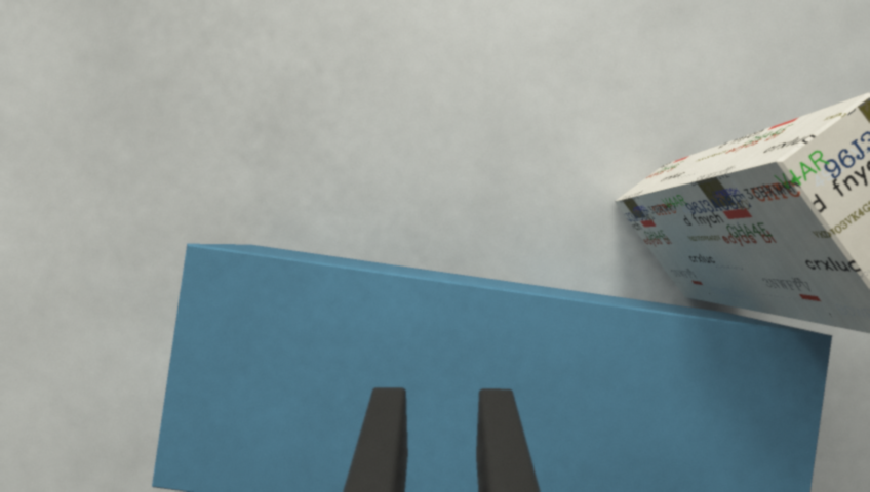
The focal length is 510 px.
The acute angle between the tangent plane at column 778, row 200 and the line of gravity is 0°.
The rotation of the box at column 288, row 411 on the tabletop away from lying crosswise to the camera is 8°.
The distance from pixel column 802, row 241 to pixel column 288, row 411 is 0.174 m.
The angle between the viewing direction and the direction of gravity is 1°.
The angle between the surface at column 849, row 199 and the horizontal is 0°.
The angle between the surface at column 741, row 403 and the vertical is 90°.
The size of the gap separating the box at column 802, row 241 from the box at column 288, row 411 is 0.004 m.
